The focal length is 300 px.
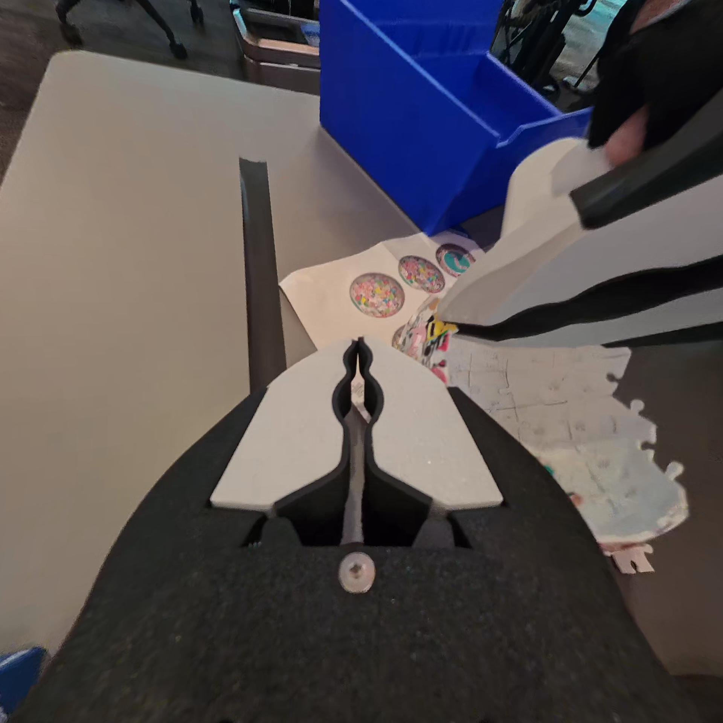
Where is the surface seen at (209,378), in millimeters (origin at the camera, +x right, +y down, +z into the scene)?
(-96, 11, 191)

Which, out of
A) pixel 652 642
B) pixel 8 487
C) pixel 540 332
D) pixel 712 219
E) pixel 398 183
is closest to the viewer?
pixel 712 219

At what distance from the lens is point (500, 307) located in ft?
0.332

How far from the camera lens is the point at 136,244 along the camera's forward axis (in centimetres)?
21.9

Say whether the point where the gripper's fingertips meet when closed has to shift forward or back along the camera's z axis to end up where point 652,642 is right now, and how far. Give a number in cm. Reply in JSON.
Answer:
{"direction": "forward", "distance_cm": 4.5}

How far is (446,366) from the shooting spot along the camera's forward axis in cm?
11.9

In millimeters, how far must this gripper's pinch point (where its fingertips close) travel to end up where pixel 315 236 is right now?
161

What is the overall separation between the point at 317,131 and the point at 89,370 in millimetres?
319

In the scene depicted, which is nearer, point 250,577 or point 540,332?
point 250,577

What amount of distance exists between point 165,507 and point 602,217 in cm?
11.7

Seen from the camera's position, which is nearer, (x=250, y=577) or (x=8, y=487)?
(x=250, y=577)

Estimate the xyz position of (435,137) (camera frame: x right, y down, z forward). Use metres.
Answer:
(0.058, -0.175, 0.237)

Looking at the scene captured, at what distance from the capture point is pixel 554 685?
0.038 m

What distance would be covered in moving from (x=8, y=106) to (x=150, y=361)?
166.7 centimetres

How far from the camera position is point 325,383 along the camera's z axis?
9.7 centimetres

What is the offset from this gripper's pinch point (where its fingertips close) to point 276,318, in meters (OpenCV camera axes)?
(-0.060, -0.022, 0.078)

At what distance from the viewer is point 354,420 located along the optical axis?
0.203m

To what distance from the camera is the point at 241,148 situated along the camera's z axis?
288 millimetres

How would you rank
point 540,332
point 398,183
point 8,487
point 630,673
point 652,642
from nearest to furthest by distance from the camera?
1. point 630,673
2. point 540,332
3. point 8,487
4. point 652,642
5. point 398,183

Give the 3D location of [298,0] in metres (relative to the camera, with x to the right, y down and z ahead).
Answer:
(-0.229, -1.319, 1.109)

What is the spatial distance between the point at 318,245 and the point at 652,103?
0.222m

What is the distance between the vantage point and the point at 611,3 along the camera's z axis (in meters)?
3.398

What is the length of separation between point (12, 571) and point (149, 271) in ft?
0.571

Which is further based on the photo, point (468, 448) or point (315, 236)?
point (315, 236)

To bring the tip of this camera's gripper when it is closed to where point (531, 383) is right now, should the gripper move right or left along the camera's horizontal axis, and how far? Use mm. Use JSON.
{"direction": "right", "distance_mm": 104}

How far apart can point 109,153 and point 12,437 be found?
23.0 cm

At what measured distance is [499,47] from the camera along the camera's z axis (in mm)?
2402
